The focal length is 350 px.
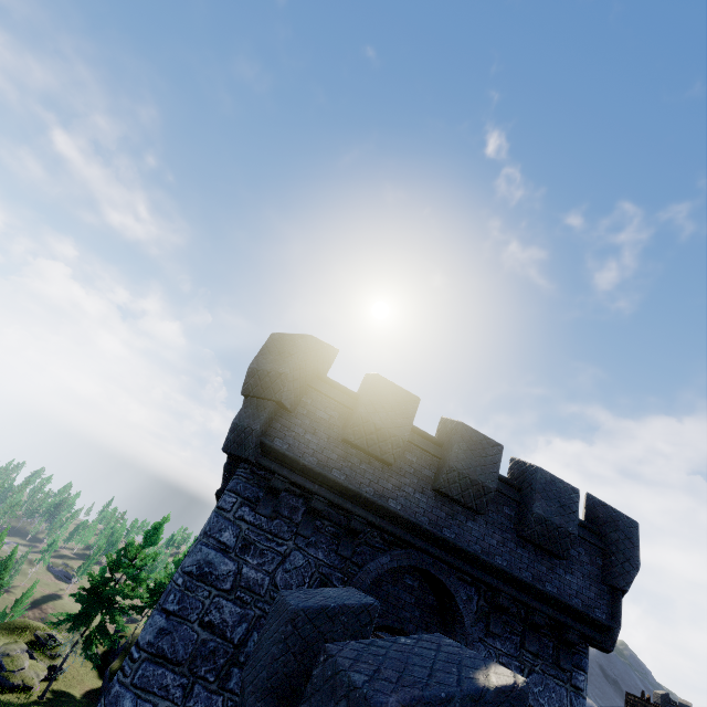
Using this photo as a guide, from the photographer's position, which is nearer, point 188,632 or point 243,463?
point 188,632

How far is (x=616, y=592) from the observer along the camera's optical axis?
9.05 m

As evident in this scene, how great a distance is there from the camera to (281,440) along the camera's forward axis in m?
7.92

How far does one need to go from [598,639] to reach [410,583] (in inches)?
182

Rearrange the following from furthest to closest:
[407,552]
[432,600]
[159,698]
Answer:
[432,600]
[407,552]
[159,698]

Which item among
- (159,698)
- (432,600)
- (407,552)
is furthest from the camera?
(432,600)

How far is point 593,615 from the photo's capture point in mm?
8617

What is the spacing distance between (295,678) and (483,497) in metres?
5.57

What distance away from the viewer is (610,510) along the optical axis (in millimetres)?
9977

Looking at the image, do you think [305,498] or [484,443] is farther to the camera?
[484,443]

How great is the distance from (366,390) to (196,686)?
632 cm

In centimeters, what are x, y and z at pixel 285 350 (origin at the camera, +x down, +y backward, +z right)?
(-7, -855, -164)

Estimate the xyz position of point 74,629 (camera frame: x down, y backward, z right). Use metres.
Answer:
(18.79, -24.09, -19.01)

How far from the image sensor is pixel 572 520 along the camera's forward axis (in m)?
8.98

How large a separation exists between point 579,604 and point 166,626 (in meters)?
9.30

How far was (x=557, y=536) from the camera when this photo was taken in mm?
8781

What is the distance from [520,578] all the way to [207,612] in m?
6.97

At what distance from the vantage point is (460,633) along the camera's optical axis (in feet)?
26.8

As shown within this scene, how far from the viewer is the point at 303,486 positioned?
7.77 metres

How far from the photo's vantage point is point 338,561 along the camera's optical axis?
25.4 ft

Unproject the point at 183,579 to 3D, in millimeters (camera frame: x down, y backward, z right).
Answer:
(4364, -6828, -3275)

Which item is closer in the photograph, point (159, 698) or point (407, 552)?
point (159, 698)

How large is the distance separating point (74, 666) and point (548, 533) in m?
42.4
